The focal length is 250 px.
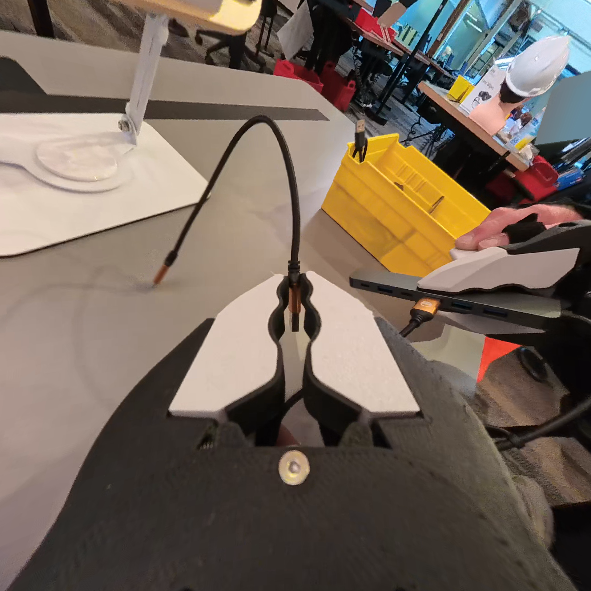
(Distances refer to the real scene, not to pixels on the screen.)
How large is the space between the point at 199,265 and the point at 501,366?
2103 mm

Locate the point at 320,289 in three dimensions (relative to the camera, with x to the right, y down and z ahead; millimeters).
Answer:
(11, -3, 111)

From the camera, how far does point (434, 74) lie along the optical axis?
496.4cm

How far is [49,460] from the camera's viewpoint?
0.145 metres

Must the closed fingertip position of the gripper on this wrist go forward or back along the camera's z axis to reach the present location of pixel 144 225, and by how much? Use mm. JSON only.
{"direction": "forward", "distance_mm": 112}

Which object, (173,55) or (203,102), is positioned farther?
(173,55)

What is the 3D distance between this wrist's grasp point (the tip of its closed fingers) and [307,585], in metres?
0.119

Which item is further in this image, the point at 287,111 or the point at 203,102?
the point at 287,111

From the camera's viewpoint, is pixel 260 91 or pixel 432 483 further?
pixel 260 91

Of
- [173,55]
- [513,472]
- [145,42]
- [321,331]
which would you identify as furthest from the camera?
[173,55]

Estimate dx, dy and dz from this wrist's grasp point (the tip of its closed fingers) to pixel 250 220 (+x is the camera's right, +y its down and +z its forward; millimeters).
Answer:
(-60, -88, 183)

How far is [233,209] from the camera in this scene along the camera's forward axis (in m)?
0.323

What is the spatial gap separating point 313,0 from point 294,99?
3.237 m

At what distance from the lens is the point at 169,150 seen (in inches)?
12.80

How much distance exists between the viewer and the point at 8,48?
1.013 feet

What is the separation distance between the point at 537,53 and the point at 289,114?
1389 mm

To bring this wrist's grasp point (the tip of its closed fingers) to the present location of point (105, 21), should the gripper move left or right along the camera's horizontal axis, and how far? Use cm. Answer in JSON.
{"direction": "left", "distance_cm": 143.7}

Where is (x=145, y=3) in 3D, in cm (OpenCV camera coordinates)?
(-10.3, -20.1, 17.0)

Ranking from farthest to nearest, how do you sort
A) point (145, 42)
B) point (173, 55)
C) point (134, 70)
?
point (173, 55) > point (134, 70) > point (145, 42)

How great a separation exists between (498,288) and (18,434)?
0.322 metres

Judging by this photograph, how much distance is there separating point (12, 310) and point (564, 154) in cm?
343.0

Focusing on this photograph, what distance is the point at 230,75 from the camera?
1.796 ft

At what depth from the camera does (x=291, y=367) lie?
23.8 centimetres

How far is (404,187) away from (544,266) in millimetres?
382

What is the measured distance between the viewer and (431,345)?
339 mm

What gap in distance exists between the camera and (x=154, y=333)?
0.204m

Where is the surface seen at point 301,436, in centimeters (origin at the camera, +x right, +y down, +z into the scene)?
(0.5, 11.9, 20.8)
